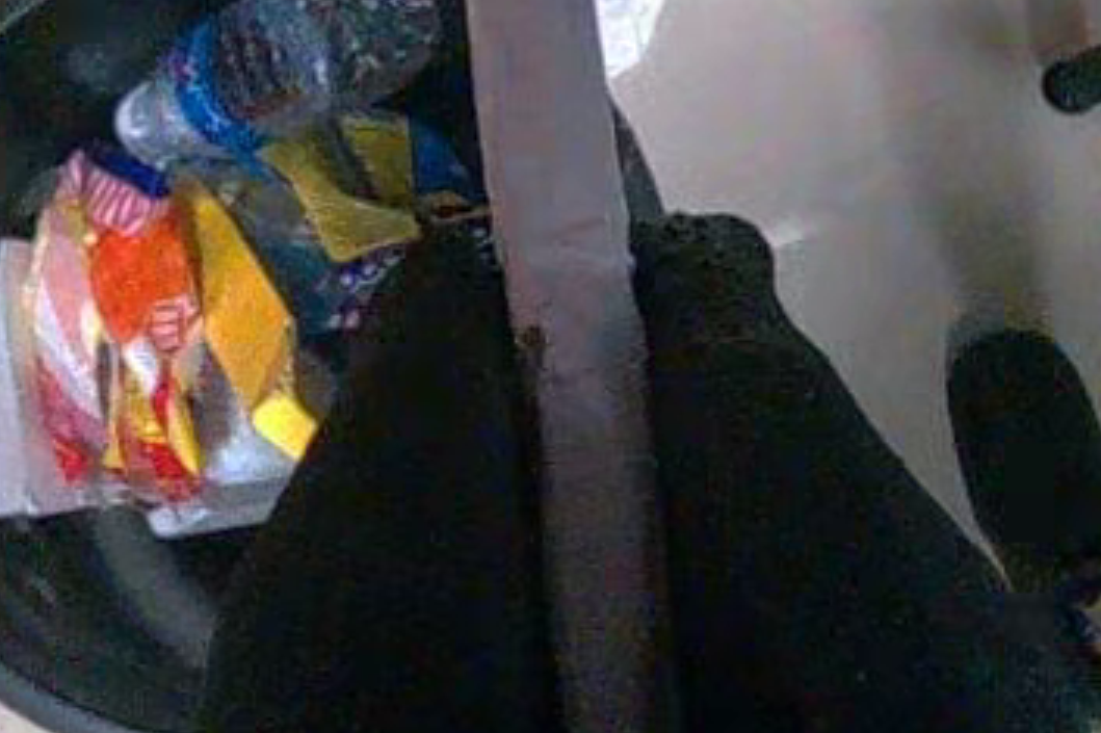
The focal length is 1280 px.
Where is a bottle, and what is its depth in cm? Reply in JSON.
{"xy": [335, 35], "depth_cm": 38.8}
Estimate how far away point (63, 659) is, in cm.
40.8
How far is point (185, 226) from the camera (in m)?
0.42
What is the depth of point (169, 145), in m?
0.44
